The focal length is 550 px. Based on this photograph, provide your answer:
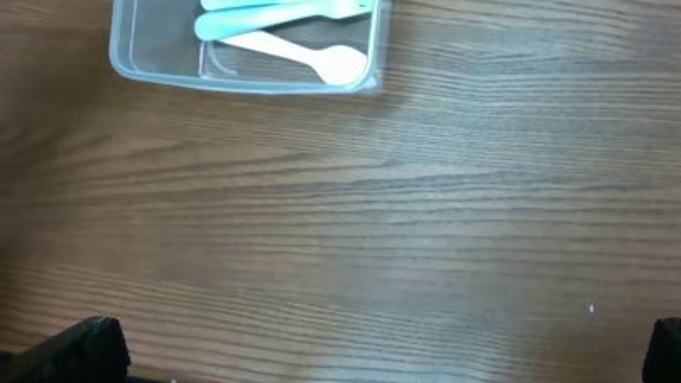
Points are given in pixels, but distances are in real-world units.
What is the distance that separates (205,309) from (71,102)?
0.724 feet

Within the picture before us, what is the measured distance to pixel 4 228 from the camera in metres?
0.52

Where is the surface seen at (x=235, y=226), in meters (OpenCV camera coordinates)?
(-0.085, 0.028, 0.462)

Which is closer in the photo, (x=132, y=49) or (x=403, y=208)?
(x=132, y=49)

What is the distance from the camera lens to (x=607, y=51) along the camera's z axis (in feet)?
1.26

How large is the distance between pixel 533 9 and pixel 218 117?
0.27m

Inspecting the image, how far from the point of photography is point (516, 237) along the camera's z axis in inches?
15.97

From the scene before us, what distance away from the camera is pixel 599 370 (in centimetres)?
39.4

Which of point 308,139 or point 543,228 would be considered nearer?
point 543,228

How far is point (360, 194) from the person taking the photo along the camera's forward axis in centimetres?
43.5

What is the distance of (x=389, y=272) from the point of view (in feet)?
1.41

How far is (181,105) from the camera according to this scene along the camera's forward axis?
47.2cm

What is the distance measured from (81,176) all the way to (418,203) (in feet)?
0.98

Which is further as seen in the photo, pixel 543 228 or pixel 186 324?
pixel 186 324

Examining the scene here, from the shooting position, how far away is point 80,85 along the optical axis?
49.7cm

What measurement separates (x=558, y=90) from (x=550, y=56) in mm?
26

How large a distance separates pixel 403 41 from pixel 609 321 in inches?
10.21

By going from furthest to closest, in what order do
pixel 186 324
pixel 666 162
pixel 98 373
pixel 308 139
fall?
pixel 186 324 > pixel 308 139 > pixel 666 162 > pixel 98 373

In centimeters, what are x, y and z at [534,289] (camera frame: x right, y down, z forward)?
(14.5, 7.2, 40.4)

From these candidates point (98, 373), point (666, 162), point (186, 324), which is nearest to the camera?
point (98, 373)

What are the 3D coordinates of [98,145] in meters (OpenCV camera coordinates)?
(-0.211, -0.041, 0.493)

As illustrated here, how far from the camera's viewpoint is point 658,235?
380 millimetres

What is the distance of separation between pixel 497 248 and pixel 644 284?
0.11 metres
